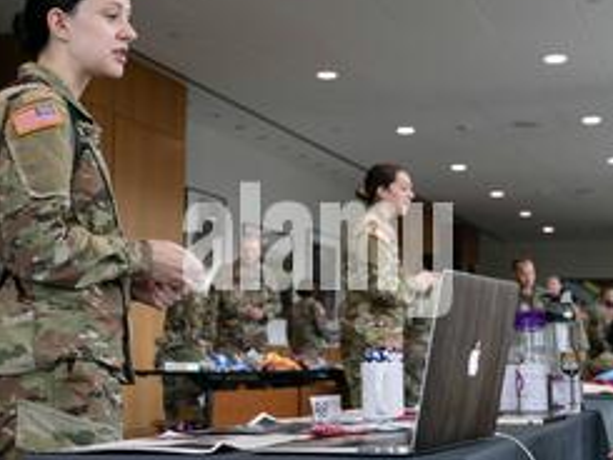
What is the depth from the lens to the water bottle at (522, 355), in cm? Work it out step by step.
Edge pixels: (526, 309), (524, 414)
True size parallel to the image plane ≈ 22.2 cm
Size in the image = √((526 - 524)² + (414 - 309)²) = 105 px
Focal length ≈ 1080 px
Distance = focal length · true size / size in the image = 1080 · 22.2 / 105 = 228.3 cm
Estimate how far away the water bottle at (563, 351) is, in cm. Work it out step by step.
Edge pixels: (564, 290), (569, 412)
True size parallel to the image plane ≈ 26.7 cm
Size in the image = √((569 - 564)² + (412 - 290)²) = 122 px
Distance = focal length · true size / size in the image = 1080 · 26.7 / 122 = 236.4 cm
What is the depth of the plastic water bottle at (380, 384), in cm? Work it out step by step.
Edge pixels: (381, 349), (383, 420)
True size parallel to the image plane ≈ 13.3 cm
Size in the image = √((383 - 381)² + (420 - 349)²) = 71 px
Distance = focal length · true size / size in the image = 1080 · 13.3 / 71 = 202.3 cm
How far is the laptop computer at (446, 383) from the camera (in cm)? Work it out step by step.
Edge pixels: (267, 450), (513, 283)
True size parallel to the image plane ≈ 40.1 cm
Size in the image = √((513 - 267)² + (450 - 283)²) = 297 px
Distance = focal length · true size / size in the image = 1080 · 40.1 / 297 = 145.8 cm
